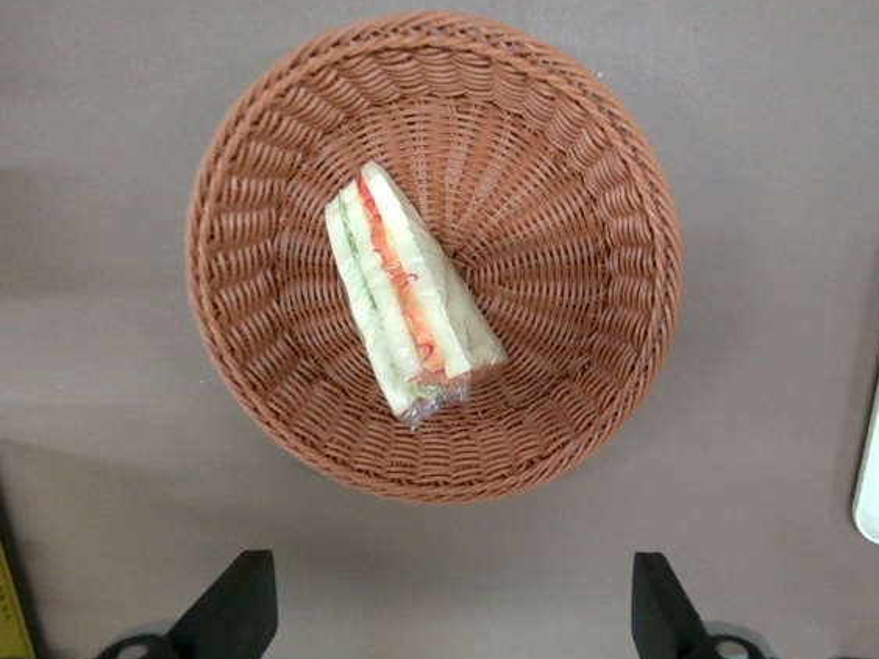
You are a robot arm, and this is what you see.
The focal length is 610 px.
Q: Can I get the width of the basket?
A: 28.6 cm
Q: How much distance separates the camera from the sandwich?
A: 31.6 cm
